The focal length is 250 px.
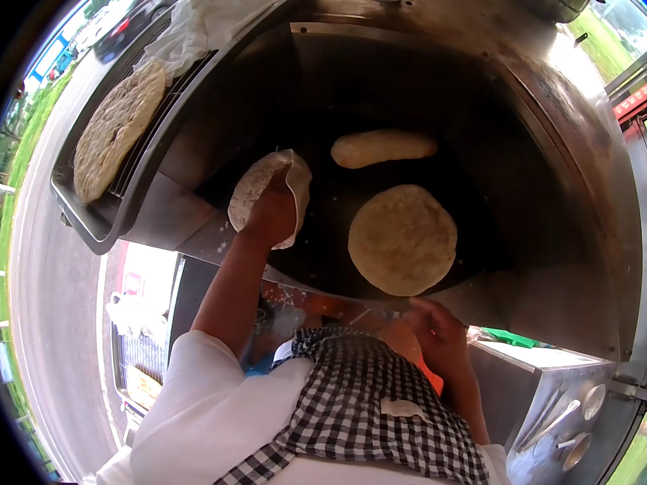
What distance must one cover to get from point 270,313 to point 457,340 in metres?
1.147

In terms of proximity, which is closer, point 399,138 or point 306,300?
point 399,138

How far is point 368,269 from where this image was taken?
0.433 metres

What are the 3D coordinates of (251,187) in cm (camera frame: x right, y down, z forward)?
(-15.0, -11.3, 49.1)

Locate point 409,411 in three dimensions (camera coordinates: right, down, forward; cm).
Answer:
(8.2, 17.2, 20.0)

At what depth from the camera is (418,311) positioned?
34.6cm

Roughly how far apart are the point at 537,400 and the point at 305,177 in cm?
102.3

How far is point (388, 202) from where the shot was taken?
44.6 centimetres

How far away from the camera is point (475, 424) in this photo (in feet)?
0.861

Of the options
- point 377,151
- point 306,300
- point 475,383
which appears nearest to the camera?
point 475,383

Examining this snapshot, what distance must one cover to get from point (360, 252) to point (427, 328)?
0.180 meters

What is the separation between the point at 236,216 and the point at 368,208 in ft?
0.860

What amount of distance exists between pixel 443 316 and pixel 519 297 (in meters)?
0.232

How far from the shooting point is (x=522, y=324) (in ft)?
1.207

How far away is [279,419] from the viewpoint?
0.536 feet

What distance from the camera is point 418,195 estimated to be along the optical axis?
1.447 ft

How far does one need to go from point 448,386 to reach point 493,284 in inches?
10.02

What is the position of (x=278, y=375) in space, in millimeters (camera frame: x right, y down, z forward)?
(-59, 157, 266)

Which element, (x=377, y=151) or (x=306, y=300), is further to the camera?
(x=306, y=300)

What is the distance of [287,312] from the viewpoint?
130.5cm

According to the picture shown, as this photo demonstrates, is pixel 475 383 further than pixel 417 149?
No

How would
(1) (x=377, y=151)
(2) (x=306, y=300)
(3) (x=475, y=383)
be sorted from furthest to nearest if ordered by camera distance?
(2) (x=306, y=300), (1) (x=377, y=151), (3) (x=475, y=383)

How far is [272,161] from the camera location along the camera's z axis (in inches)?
19.52
